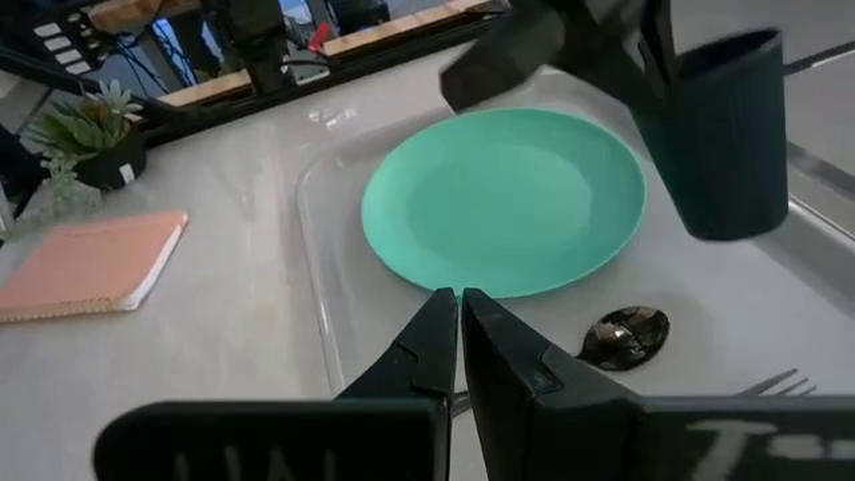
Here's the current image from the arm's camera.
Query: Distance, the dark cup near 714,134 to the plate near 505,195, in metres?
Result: 0.185 m.
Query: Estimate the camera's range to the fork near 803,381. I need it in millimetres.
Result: 245 mm.
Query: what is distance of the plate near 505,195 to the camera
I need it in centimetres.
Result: 39.5 cm.
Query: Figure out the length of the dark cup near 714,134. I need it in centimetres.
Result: 11.3 cm.
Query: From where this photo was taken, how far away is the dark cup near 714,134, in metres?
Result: 0.229 m.
